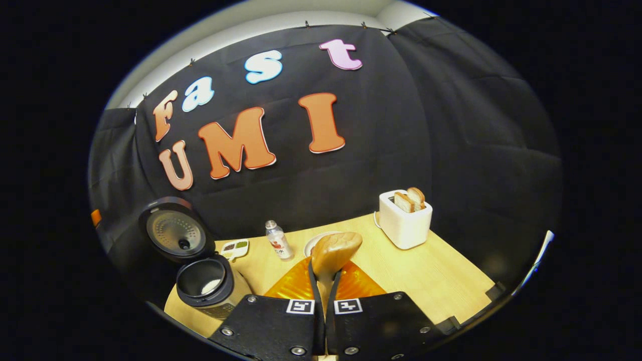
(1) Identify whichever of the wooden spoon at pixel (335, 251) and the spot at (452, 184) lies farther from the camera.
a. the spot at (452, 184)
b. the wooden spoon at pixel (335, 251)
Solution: a.
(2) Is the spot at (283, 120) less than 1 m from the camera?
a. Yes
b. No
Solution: a.
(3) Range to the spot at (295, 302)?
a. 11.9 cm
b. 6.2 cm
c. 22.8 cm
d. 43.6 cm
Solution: b.
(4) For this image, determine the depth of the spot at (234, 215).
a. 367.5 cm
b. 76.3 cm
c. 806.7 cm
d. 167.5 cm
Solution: b.
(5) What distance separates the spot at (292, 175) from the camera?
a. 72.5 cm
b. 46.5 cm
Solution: a.
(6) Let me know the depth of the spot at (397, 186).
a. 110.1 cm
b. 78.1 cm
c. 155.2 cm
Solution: b.
